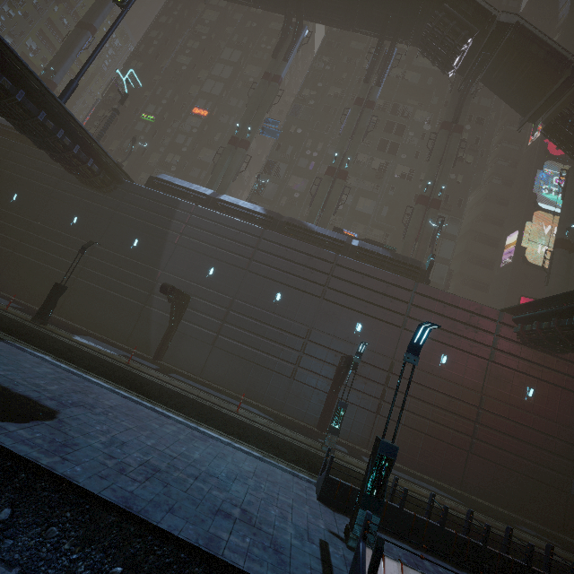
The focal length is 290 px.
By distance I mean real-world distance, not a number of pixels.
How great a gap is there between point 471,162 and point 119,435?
41953 mm

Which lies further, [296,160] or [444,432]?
[296,160]

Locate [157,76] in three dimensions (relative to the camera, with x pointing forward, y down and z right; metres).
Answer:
(41.53, -30.43, -18.75)

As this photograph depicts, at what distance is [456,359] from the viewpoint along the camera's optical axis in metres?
19.6

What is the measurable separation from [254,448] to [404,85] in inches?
1878

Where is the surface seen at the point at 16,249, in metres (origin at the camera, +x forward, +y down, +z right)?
(22.70, -2.94, -21.39)

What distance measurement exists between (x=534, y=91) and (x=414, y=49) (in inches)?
888

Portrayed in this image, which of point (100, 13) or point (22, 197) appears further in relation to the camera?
point (100, 13)

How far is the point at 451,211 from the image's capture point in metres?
32.6

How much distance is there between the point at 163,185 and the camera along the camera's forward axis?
80.8 feet

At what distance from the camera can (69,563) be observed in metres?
4.54

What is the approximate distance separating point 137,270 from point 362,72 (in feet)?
133

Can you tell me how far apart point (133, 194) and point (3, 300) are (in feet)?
37.7

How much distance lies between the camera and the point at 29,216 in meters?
23.7

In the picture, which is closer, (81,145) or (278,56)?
(81,145)

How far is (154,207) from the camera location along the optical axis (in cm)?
2317

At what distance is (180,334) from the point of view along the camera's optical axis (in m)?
20.7

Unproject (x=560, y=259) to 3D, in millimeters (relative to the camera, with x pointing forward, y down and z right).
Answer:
(25281, -2410, 24057)

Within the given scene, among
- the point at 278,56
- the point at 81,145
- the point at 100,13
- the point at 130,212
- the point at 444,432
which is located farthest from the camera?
the point at 100,13

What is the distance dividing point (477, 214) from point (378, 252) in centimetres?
2462

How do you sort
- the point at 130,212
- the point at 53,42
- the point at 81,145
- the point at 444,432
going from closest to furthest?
the point at 444,432 → the point at 81,145 → the point at 130,212 → the point at 53,42

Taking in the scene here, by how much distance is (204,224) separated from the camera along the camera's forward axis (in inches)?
891

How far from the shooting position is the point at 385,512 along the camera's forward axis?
8.38 metres
